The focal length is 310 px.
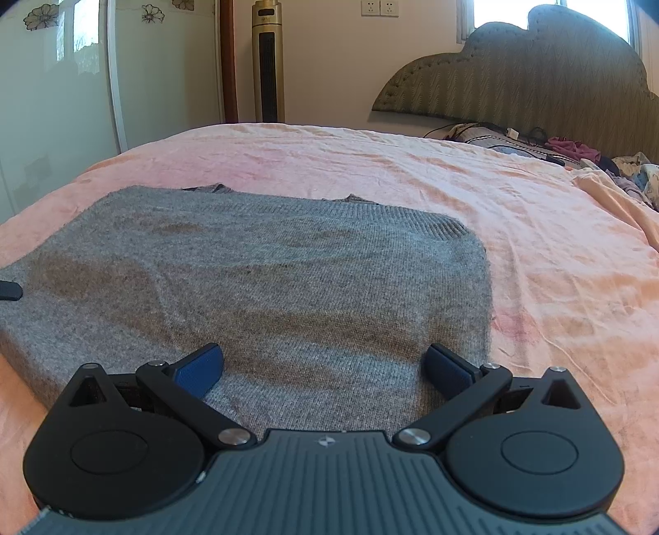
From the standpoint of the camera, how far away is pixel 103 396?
6.1 cm

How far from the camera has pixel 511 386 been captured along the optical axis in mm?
75

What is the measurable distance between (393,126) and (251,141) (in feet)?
3.15

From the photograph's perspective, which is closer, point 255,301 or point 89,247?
point 255,301

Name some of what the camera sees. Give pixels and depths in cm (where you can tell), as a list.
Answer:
- white wardrobe (54, 82)
- green padded headboard (535, 69): 89.0 cm
- gold tower fan (268, 61): 104.5 cm
- pink bedsheet (535, 230): 25.9 cm
- grey knitted sweater (263, 283): 16.8 cm

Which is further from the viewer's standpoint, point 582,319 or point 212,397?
point 582,319

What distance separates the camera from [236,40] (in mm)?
1183

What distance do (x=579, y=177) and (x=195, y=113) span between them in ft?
4.81

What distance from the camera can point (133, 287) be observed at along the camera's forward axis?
0.549 feet

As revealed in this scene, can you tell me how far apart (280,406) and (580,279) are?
0.798ft

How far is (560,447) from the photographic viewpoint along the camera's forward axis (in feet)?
0.14

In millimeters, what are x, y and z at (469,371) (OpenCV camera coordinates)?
(47, 31, 88)

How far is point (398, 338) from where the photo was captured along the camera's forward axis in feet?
0.46

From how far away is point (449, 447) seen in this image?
5.2 centimetres

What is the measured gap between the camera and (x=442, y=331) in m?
0.14

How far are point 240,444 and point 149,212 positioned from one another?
0.861 feet

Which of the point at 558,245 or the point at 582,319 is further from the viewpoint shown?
the point at 558,245

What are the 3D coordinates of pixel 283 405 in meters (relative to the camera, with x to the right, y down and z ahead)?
(-0.017, 0.053, 0.116)
